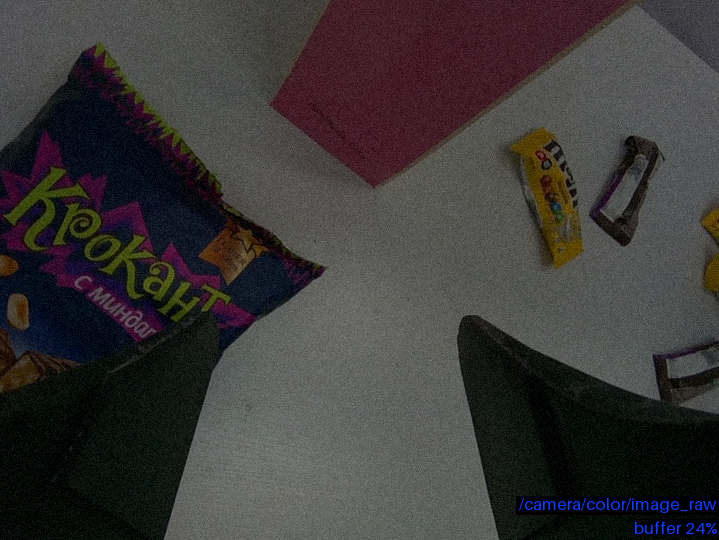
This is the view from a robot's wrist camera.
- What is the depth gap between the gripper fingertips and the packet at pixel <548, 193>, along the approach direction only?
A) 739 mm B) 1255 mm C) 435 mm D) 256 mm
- D) 256 mm
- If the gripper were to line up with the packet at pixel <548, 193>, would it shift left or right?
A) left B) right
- B) right
